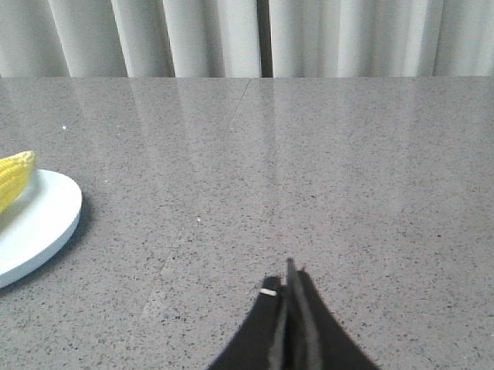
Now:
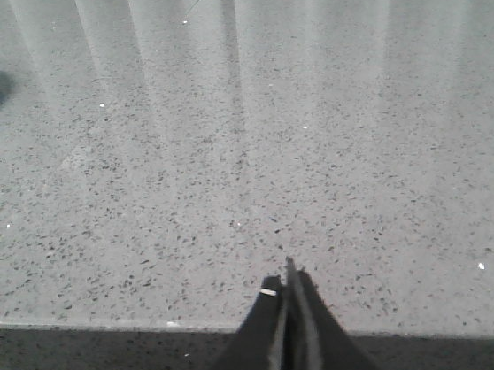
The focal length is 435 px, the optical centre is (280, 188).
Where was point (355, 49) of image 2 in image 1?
[383, 171]
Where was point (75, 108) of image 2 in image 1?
[147, 242]
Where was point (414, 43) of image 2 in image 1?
[436, 166]
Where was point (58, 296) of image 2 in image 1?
out of view
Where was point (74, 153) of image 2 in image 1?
[151, 299]
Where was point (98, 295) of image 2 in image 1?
out of view
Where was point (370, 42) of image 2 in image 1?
[396, 161]
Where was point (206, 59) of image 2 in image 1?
[252, 181]
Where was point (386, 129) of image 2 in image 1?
[409, 280]
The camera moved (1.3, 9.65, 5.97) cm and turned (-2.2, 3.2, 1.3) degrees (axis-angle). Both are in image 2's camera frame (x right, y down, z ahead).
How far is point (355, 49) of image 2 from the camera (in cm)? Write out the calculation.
In image 1: (383, 171)
Lens distortion: small
With the camera's turn undone = (383, 171) rotated by (2.2, -3.2, -1.3) degrees = (357, 152)
Parallax in y = 152 - 49 = 103 px
Pixels from centre = 152 - 188 = -36 px
Depth = (focal length * move down - pixels from centre * move ahead) / parallax = (435 * 9.65 - (-36) * 5.97) / 103 = (4197.75 - (-214.92)) / 103 = 4412.67 / 103 = 42.8 cm
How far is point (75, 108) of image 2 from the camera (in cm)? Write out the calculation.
In image 1: (147, 242)
Lens distortion: small
With the camera's turn undone = (147, 242) rotated by (2.2, -3.2, -1.3) degrees = (122, 229)
Parallax in y = 229 - 108 = 121 px
Pixels from centre = 229 - 188 = 41 px
Depth = (focal length * move down - pixels from centre * move ahead) / parallax = (435 * 9.65 - 41 * 5.97) / 121 = (4197.75 - 244.77) / 121 = 3952.98 / 121 = 32.7 cm
